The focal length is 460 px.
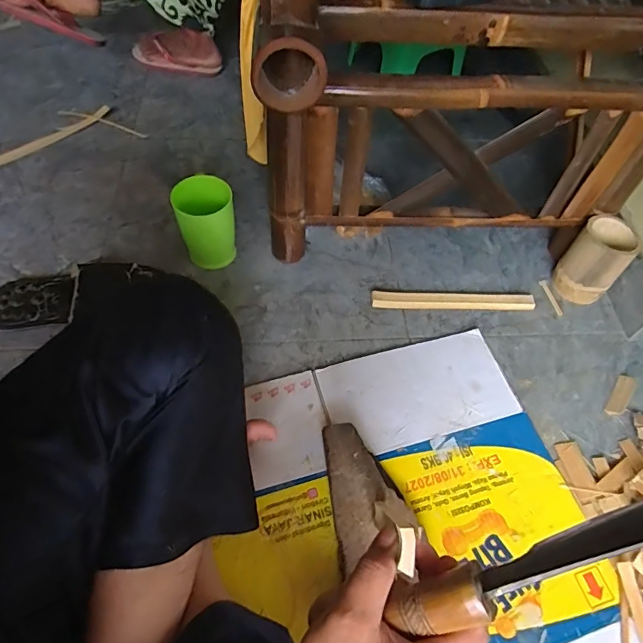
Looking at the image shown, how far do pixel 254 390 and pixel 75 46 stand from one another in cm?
103.3

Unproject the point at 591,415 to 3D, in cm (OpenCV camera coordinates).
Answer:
(39.6, 13.8, 67.5)

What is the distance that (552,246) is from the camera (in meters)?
0.819

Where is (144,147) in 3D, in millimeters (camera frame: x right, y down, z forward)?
(-364, -358, 945)

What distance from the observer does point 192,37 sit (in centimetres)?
105.5

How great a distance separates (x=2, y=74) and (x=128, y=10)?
39.7 cm

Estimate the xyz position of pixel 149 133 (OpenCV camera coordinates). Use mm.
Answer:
(-357, -391, 954)

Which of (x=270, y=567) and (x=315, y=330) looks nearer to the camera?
(x=270, y=567)

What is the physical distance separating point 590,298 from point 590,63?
0.369 metres

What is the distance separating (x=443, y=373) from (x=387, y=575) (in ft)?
1.414

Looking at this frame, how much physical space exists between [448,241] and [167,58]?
79.9 centimetres

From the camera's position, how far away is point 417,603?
279 millimetres

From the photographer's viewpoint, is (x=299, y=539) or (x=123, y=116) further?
(x=123, y=116)

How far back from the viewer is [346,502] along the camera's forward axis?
557 millimetres

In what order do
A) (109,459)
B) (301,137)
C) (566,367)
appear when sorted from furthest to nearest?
(566,367), (301,137), (109,459)

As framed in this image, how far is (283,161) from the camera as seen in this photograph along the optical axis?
627mm

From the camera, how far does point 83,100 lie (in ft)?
3.293

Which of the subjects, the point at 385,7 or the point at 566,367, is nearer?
the point at 385,7

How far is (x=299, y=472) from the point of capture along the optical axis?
1.978 feet

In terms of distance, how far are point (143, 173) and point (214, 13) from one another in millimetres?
403

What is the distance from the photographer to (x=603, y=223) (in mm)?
730

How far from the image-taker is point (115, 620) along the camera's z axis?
0.392 metres

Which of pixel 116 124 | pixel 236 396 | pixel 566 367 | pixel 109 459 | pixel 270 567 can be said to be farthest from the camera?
pixel 116 124
